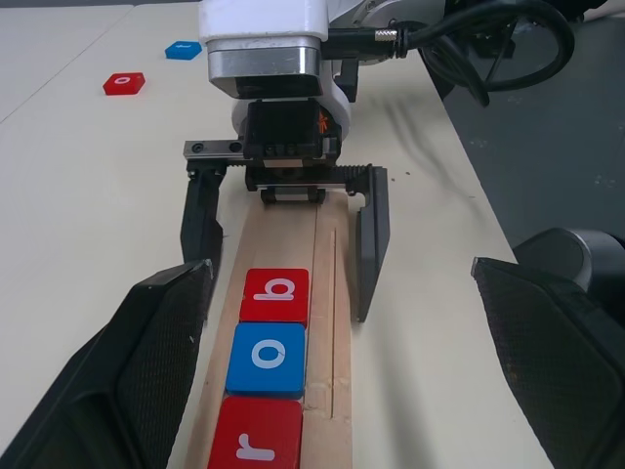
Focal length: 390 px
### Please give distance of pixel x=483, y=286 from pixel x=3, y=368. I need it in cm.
Looks like 20.8 centimeters.

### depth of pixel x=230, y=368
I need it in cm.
I'd say 14.8 centimeters.

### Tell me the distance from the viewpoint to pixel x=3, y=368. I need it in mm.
Looks like 175 millimeters.

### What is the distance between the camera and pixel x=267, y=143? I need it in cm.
It's about 16.3 centimeters away.

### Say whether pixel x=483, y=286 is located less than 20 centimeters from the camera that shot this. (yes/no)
yes

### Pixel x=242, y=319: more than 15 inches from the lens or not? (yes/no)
no

